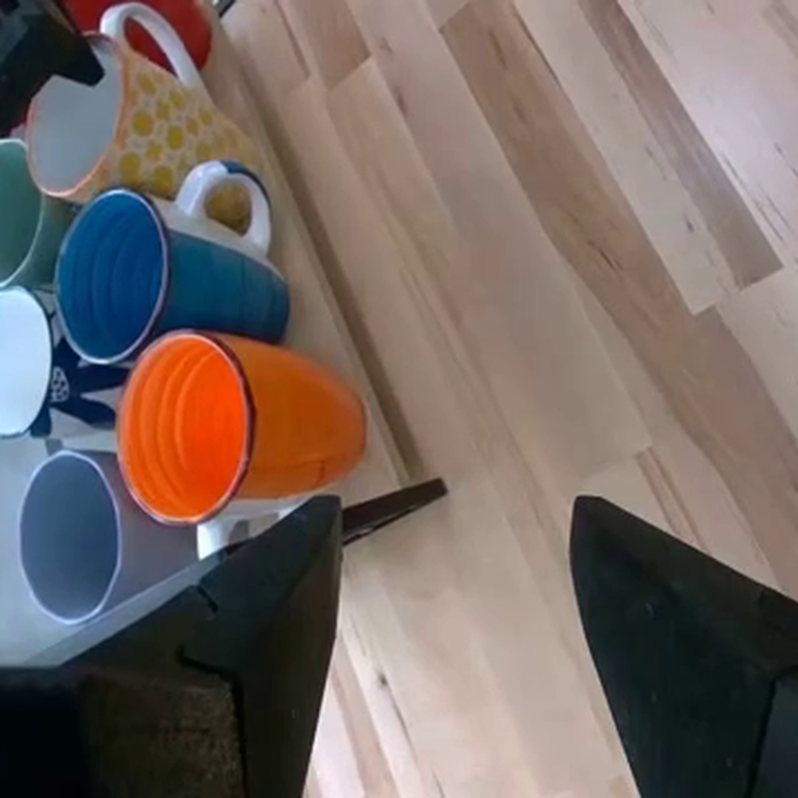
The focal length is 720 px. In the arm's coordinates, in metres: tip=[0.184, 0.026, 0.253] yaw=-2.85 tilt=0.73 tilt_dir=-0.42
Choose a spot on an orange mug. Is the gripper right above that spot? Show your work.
Orange mug: at (242, 424)
Spot straight below the gripper: (750, 494)
Gap right in the picture: about -0.167 m
Gap up in the picture: about 0.030 m
Picture right, in the arm's axes = (cos(yaw), sin(yaw)) = (cos(-2.85), sin(-2.85)) = (-0.958, -0.287)
Picture up, in the arm's axes = (-sin(yaw), cos(yaw)) = (0.287, -0.958)
Move = gap right * picture right + gap up * picture up = -0.167 * (-0.958, -0.287) + 0.030 * (0.287, -0.958) = (0.169, 0.019) m
Target = tip + move = (0.184, 0.026) + (0.169, 0.019) = (0.353, 0.045) m
Distance to move = sqrt(0.169^2 + 0.019^2) = 0.170 m
Lined up (within 0.02 m)? 0.170 >= 0.02, so no
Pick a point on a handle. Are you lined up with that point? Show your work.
Handle: at (216, 174)
Spot straight below the gripper: (750, 494)
Gap right in the picture: about -0.210 m
Gap up in the picture: about 0.156 m
Picture right, in the arm's axes = (cos(yaw), sin(yaw)) = (cos(-2.85), sin(-2.85)) = (-0.958, -0.287)
Picture up, in the arm's axes = (-sin(yaw), cos(yaw)) = (0.287, -0.958)
Move = gap right * picture right + gap up * picture up = -0.210 * (-0.958, -0.287) + 0.156 * (0.287, -0.958) = (0.246, -0.089) m
Target = tip + move = (0.184, 0.026) + (0.246, -0.089) = (0.430, -0.063) m
Distance to move = sqrt(0.246^2 + (-0.089)^2) = 0.262 m
Lined up (within 0.02 m)? 0.262 >= 0.02, so no
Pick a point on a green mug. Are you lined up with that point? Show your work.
Green mug: at (14, 222)
Spot straight below the gripper: (750, 494)
Gap right in the picture: about -0.372 m
Gap up in the picture: about 0.162 m
Picture right, in the arm's axes = (cos(yaw), sin(yaw)) = (cos(-2.85), sin(-2.85)) = (-0.958, -0.287)
Picture up, in the arm's axes = (-sin(yaw), cos(yaw)) = (0.287, -0.958)
Move = gap right * picture right + gap up * picture up = -0.372 * (-0.958, -0.287) + 0.162 * (0.287, -0.958) = (0.403, -0.048) m
Target = tip + move = (0.184, 0.026) + (0.403, -0.048) = (0.587, -0.022) m
Distance to move = sqrt(0.403^2 + (-0.048)^2) = 0.406 m
Lined up (within 0.02 m)? 0.406 >= 0.02, so no
